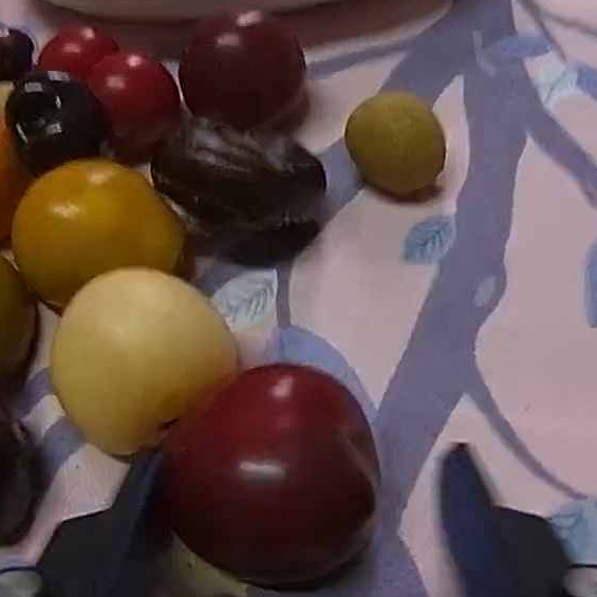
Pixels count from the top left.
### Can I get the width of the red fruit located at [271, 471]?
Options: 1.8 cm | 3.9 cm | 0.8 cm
3.9 cm

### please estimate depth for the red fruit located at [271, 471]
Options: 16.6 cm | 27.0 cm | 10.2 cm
10.2 cm

